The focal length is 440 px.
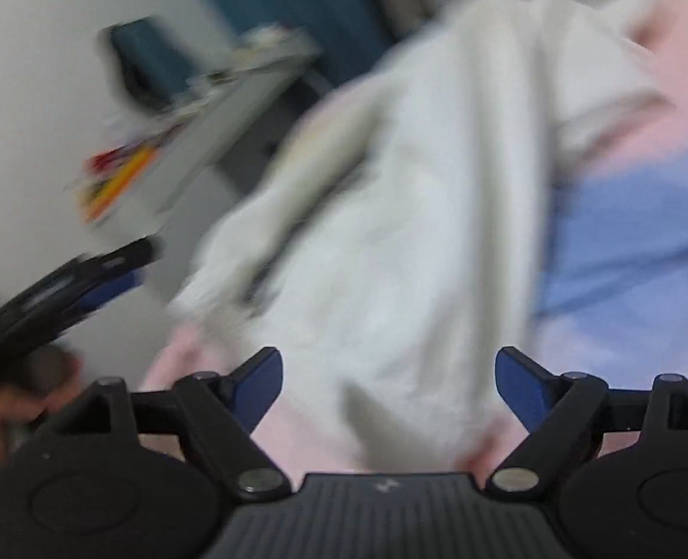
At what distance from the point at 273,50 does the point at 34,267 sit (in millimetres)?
1497

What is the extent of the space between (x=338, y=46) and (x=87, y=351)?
1.854m

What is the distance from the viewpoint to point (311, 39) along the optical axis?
201.2 centimetres

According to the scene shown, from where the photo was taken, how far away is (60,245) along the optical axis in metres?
1.588

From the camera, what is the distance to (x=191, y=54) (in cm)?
201.7

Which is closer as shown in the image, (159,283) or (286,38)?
(159,283)

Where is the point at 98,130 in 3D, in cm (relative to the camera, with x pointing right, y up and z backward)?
(-115.5, 66.1, -169.6)

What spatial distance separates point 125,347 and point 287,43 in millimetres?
1645

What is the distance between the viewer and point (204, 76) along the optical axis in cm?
206.2

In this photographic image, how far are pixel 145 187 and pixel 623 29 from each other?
145.0cm

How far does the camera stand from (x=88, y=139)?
166.4 cm

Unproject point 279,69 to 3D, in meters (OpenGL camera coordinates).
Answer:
(-0.318, 0.965, -1.842)

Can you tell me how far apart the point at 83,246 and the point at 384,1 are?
1.536 meters

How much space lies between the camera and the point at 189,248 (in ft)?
4.918

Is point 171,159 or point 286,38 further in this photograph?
point 286,38

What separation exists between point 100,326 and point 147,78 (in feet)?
3.949

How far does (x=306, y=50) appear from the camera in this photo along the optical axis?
201.2 centimetres

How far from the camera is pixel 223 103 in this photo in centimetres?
162.6

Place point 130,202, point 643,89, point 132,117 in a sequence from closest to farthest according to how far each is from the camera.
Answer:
point 643,89, point 130,202, point 132,117

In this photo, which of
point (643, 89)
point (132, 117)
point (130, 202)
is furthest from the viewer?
point (132, 117)

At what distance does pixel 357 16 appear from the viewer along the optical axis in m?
1.798

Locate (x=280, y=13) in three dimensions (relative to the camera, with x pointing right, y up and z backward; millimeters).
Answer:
(-369, 1375, -1957)

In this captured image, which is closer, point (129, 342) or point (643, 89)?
point (643, 89)
